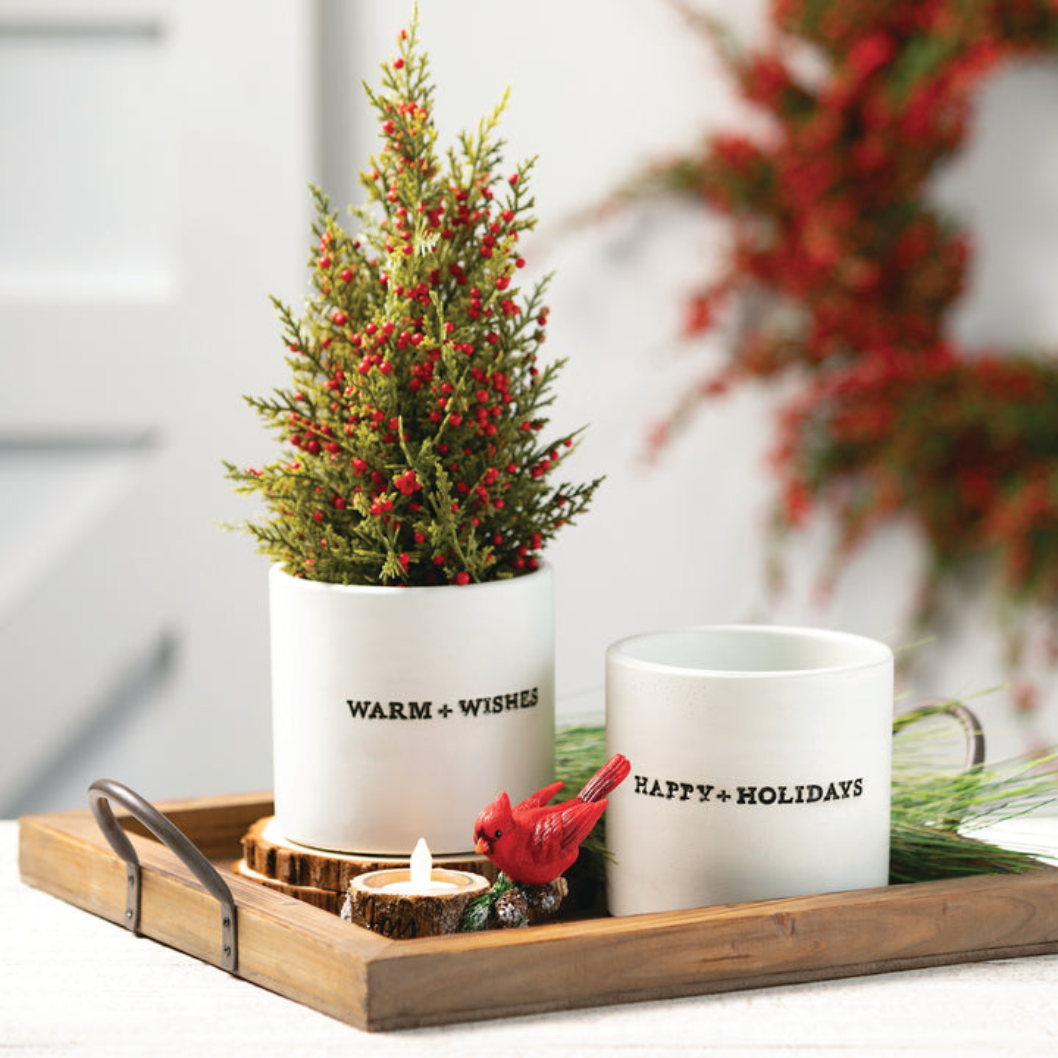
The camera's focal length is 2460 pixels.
What's the minimum gripper opening that fits around the white ceramic planter @ (407, 707) (inches)?
Answer:
4.6
